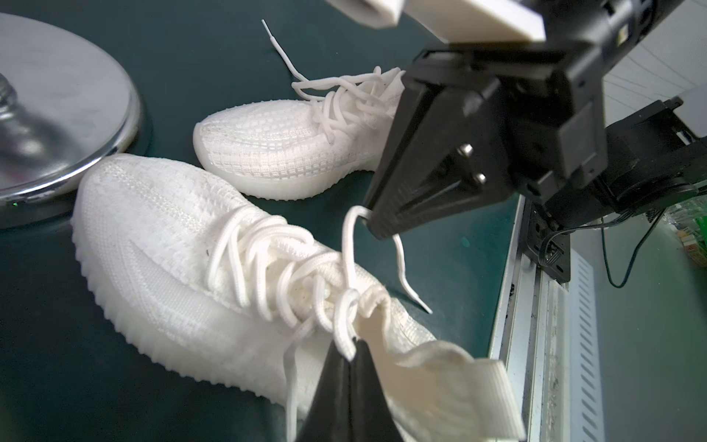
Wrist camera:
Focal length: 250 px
From the viewpoint of this photo, pixel (x=568, y=277) is 302 millimetres away.
Seen from the camera, pixel (x=438, y=252) lies at a depth of 252 millimetres.
The camera sees pixel (x=215, y=270) at a depth of 122 millimetres.
Measured from the camera, the farther of pixel (x=621, y=402) and pixel (x=586, y=115) is pixel (x=621, y=402).
